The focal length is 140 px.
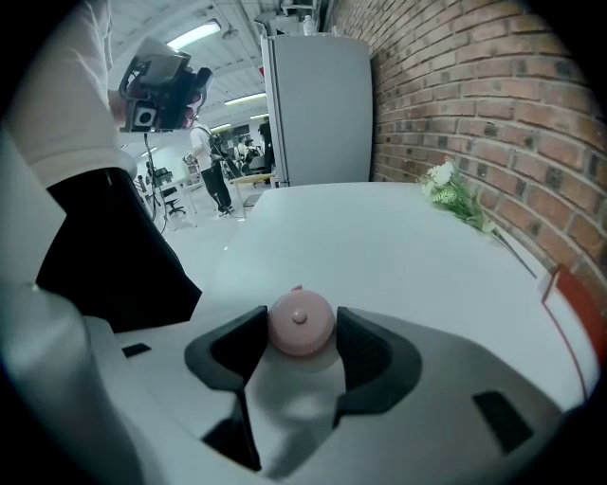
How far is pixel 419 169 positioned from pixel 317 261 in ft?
2.073

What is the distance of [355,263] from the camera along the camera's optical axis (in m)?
0.161

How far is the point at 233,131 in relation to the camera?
354.4cm

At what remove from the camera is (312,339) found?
0.081m

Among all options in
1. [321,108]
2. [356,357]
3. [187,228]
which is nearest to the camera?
[356,357]

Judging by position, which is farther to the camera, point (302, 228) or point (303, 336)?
point (302, 228)

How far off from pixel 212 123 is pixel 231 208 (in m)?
3.523

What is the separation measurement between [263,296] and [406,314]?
137 mm

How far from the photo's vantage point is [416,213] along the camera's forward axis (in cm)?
24.9

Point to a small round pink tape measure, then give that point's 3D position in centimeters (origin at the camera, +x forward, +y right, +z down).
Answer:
(301, 323), at (8.5, -0.2, 5.5)

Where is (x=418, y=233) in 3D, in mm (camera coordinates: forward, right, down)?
(196, 185, -9)

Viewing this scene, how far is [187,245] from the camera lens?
1.653 meters

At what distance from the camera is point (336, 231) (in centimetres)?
22.0

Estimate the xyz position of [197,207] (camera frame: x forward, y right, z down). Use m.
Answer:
(2.836, -2.481, -0.728)

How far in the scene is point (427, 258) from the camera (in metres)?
0.152

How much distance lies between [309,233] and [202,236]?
2.178m

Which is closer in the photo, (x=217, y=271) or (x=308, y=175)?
(x=217, y=271)

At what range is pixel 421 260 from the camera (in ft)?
0.496
